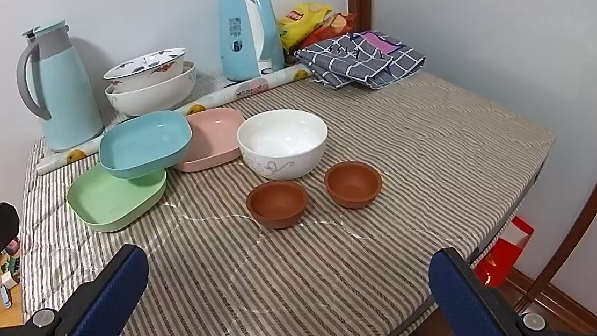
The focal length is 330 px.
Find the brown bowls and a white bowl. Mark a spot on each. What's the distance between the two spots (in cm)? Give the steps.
Brown bowls: pixel (277, 204), depth ≈ 39.7 cm
White bowl: pixel (283, 143), depth ≈ 49.5 cm
Difference across the image ≈ 7.6 cm
Depth difference = 49.5 − 39.7 = 9.8 cm
Total distance = √(difference across the image² + depth difference²) = √(7.6² + 9.8²) = 12.4 cm
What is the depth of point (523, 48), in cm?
61.4
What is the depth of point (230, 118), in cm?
57.0
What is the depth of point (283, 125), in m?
0.496
